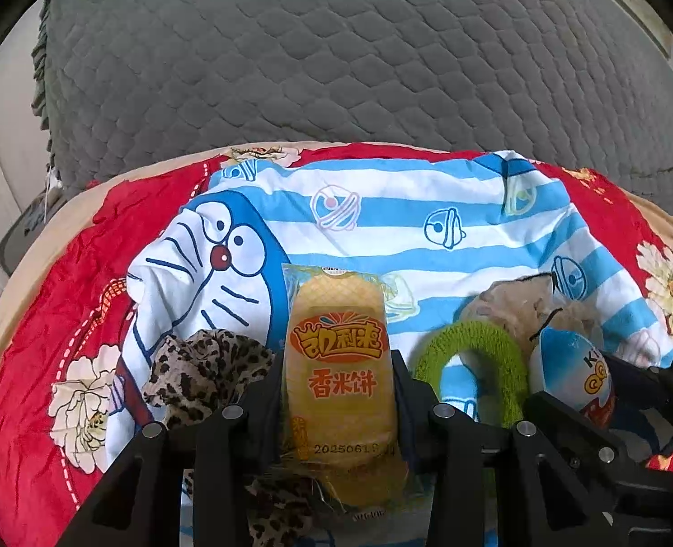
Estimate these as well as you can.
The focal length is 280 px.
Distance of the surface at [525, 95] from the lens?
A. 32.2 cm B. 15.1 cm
A

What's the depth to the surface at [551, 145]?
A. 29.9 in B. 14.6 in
B

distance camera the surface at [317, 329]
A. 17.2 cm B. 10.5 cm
B

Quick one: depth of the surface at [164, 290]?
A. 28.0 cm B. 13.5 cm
B

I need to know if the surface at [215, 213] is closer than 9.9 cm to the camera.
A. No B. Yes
A

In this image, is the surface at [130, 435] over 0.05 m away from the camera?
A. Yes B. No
A

